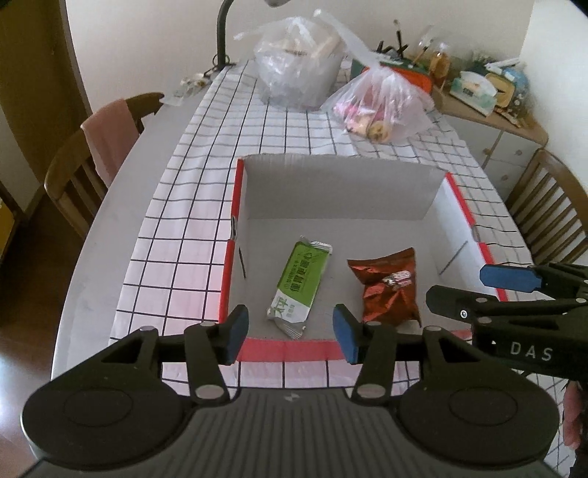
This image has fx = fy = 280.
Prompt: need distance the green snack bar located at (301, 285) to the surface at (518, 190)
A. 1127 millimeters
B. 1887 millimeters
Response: A

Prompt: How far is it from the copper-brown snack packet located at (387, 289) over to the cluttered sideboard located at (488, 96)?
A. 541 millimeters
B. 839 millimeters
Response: B

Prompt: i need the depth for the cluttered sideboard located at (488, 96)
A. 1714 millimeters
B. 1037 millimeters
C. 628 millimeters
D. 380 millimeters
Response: C

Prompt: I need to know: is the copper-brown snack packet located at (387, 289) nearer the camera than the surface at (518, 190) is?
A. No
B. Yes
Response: B

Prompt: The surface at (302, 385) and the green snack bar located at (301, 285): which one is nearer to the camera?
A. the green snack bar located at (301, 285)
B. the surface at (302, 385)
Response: B

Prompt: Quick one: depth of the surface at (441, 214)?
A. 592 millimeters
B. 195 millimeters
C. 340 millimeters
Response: C

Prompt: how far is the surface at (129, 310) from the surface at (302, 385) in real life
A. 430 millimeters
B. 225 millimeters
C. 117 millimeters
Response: B

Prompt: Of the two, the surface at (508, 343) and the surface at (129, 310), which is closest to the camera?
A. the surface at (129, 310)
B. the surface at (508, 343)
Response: B

